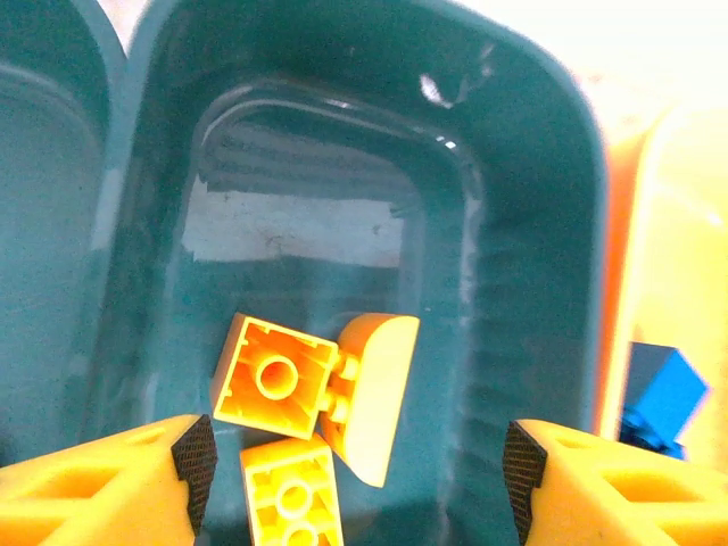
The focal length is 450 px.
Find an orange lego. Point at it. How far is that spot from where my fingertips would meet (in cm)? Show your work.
Where the fingertips would meet: at (360, 440), depth ≈ 9.4 cm
Orange lego: at (289, 478), depth ≈ 16.2 cm
Ahead = object depth - fingertip depth = 16.2 - 9.4 = 6.8 cm
Right of the fingertips ≈ -2.5 cm
Down from the fingertips ≈ 3.9 cm
Total distance = sqrt(ahead^2 + right^2 + down^2) = sqrt(6.8^2 + (-2.5)^2 + 3.9^2) = 8.2 cm
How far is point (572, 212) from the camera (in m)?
0.175
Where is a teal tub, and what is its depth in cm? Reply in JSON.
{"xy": [320, 164], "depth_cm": 19.3}
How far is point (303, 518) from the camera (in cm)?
16.3
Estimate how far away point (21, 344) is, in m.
0.157
